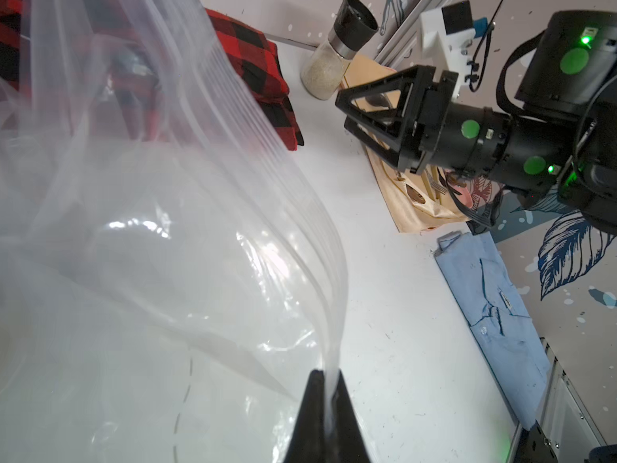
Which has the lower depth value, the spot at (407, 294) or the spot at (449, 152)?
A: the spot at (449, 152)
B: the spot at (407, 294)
A

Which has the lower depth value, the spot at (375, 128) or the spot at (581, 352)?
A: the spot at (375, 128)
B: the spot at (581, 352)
A

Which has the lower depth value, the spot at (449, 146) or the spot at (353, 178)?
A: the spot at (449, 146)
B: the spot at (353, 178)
A

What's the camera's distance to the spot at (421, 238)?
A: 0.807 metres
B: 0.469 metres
B

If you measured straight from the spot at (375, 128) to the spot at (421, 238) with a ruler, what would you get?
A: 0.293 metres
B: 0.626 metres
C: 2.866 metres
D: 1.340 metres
A

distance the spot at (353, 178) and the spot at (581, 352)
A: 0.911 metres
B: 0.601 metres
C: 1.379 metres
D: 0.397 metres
B

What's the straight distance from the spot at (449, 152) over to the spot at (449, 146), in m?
0.005 metres

